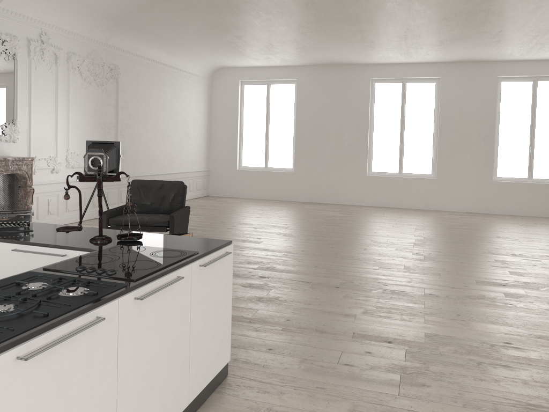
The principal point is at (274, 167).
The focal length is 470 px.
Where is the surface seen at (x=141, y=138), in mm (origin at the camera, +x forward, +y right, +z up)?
(10776, -3017, 680)

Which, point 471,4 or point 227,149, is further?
point 227,149

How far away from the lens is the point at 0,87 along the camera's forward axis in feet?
23.4

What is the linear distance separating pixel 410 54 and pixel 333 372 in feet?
31.3

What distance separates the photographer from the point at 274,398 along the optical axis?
9.27ft

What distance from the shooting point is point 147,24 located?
921 cm

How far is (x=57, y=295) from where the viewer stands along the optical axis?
73.0 inches

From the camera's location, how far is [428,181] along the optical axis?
12.4 meters

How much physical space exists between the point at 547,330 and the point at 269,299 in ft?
8.10

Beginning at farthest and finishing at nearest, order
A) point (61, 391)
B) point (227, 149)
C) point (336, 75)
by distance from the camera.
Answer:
point (227, 149), point (336, 75), point (61, 391)

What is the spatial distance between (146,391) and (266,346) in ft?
5.11

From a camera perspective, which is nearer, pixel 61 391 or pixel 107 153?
pixel 61 391

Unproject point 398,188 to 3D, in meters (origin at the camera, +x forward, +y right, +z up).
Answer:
(12.63, 3.31, -0.53)

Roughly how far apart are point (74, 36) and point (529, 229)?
9.57 meters

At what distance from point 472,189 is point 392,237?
16.1 ft

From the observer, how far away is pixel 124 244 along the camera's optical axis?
2797mm

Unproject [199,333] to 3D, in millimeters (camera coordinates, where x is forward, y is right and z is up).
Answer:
(2625, -417, -918)

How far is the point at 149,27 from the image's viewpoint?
9416 mm

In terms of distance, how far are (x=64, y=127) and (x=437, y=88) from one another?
29.6 ft

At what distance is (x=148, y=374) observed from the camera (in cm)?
214

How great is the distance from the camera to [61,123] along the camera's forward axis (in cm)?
838

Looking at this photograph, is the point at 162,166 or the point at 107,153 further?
the point at 162,166

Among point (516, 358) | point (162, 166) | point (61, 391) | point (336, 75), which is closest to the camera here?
point (61, 391)
